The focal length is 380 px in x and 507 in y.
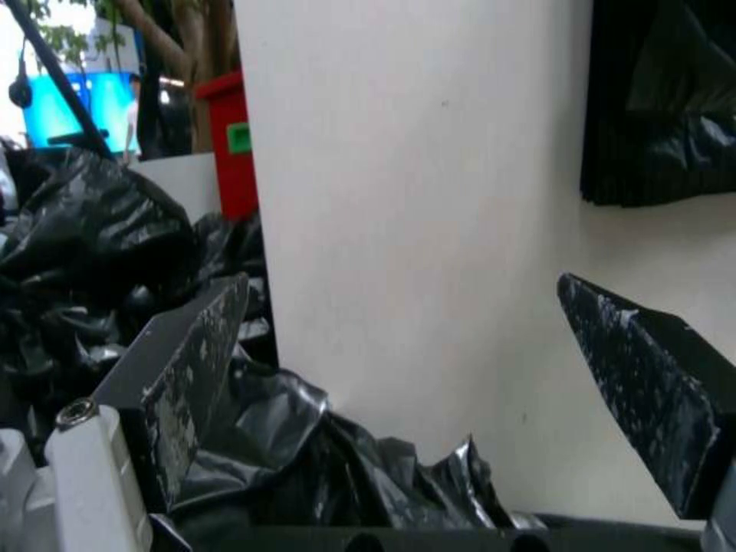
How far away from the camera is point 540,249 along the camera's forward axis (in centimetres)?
46.7

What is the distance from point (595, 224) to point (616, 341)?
412 mm

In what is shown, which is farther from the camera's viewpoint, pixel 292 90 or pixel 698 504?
pixel 292 90

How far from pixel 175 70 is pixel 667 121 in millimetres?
1031

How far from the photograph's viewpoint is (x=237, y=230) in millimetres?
625

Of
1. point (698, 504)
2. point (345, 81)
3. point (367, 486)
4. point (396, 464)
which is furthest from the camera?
point (345, 81)

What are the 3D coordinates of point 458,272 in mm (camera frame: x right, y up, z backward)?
(119, 5, -499)

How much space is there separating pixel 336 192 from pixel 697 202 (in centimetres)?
42.8

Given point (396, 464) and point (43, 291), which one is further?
point (43, 291)

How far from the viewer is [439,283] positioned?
0.508 meters

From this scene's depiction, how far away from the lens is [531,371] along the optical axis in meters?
0.499

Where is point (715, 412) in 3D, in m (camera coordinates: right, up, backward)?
(0.067, -0.019, -0.072)

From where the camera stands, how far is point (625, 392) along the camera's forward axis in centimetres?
9.4

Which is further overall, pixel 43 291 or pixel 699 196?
pixel 43 291

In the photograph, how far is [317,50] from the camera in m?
0.497

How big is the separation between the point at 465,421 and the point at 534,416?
9.2 centimetres

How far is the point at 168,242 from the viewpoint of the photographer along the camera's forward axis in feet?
1.949

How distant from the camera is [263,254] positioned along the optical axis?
595 millimetres

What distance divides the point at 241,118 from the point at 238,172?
7.4 centimetres

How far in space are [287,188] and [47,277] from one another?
34.0 centimetres

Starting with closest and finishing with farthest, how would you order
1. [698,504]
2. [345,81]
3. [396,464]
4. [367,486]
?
[698,504] < [367,486] < [396,464] < [345,81]

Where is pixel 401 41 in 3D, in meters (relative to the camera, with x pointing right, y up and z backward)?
(0.041, 0.221, -0.465)

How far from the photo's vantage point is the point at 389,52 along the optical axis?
18.55 inches
